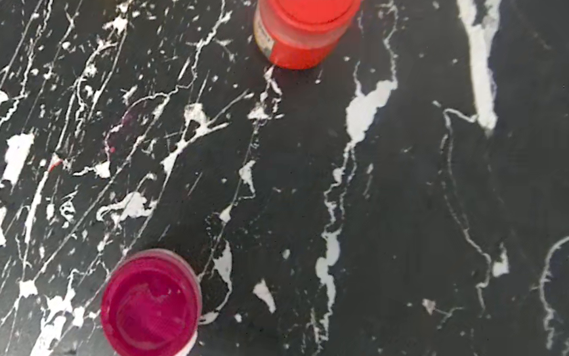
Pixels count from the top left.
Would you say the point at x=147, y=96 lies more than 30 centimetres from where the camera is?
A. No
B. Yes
A
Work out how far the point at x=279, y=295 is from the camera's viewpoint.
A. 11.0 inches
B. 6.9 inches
B
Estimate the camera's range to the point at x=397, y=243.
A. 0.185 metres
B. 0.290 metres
A
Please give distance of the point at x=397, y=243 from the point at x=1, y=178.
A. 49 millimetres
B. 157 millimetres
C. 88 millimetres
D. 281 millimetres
B
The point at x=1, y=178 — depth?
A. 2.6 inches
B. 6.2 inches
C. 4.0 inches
B
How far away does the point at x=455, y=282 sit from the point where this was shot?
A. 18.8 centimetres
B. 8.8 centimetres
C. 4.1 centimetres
A
